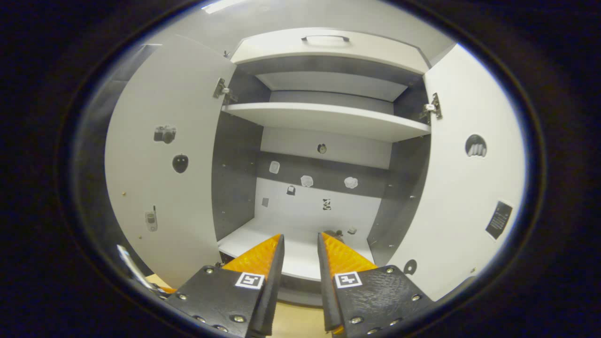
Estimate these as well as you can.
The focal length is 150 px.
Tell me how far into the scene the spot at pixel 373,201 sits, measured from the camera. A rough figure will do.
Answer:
0.52 m
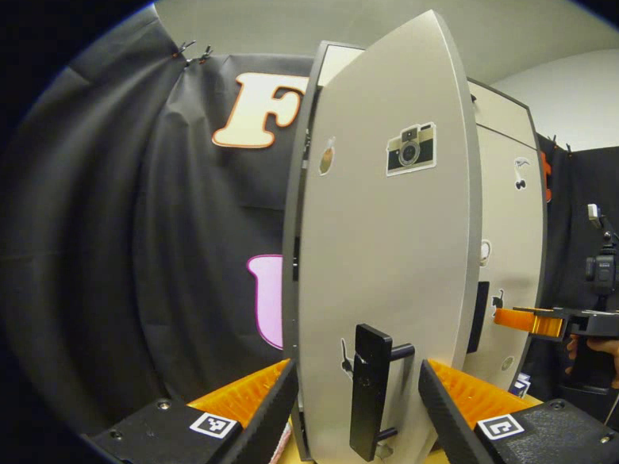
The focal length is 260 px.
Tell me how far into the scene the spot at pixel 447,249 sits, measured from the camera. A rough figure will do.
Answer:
0.13 m
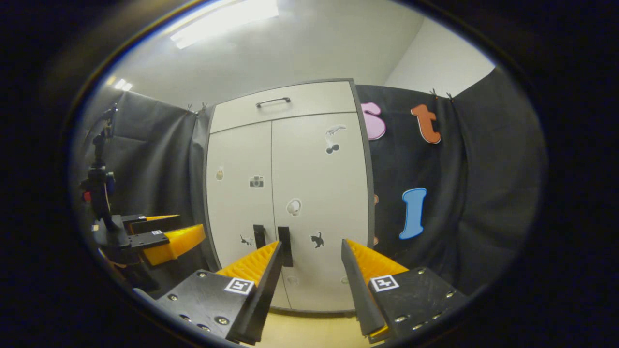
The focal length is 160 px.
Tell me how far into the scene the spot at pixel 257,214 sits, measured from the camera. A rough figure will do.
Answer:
0.39 m
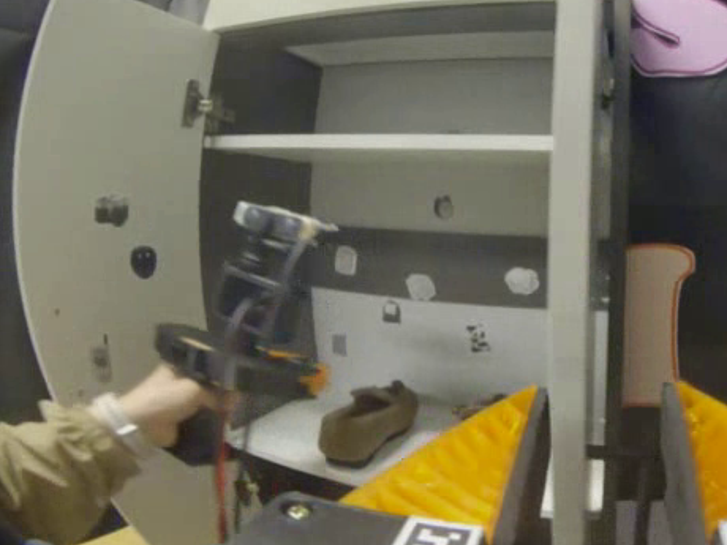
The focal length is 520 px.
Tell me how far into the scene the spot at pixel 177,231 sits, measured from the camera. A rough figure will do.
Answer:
0.60 m
